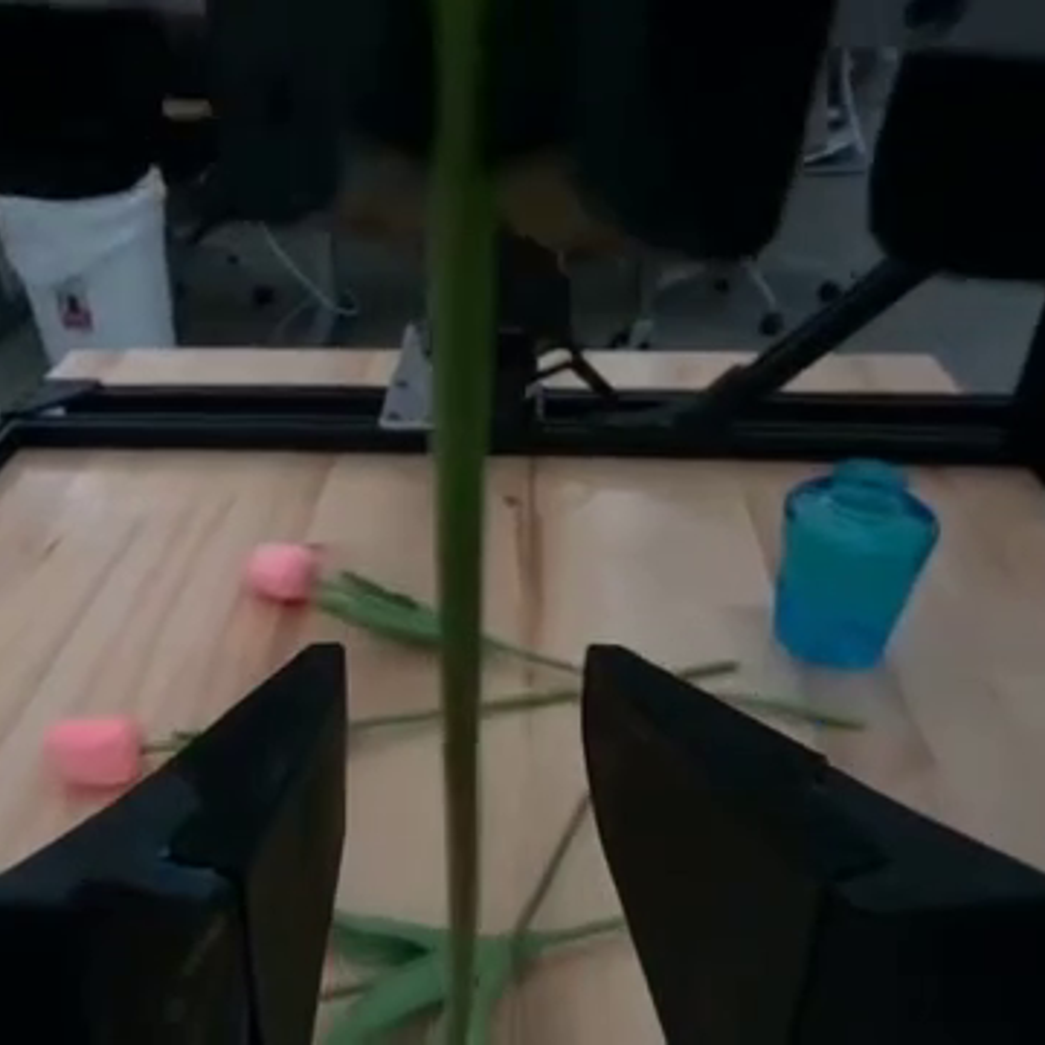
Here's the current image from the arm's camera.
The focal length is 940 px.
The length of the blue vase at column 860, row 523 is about 10.3 cm.
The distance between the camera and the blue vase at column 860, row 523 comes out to 43.7 cm.
